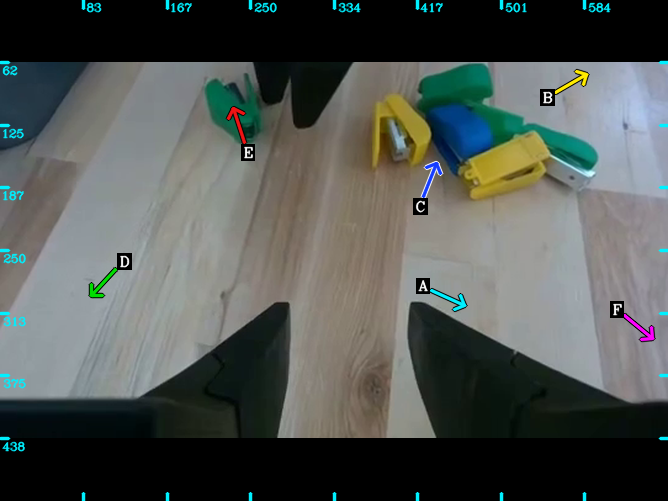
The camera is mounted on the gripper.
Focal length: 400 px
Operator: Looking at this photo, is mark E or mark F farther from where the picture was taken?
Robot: Mark E
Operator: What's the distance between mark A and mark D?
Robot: Around 6.7in
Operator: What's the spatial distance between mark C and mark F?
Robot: Around 5.0in
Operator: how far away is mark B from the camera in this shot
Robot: Around 10.1in
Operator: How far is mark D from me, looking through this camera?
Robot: Around 7.0in
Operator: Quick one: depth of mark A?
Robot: Around 7.2in
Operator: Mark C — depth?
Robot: Around 8.6in
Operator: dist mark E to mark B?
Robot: Around 8.6in
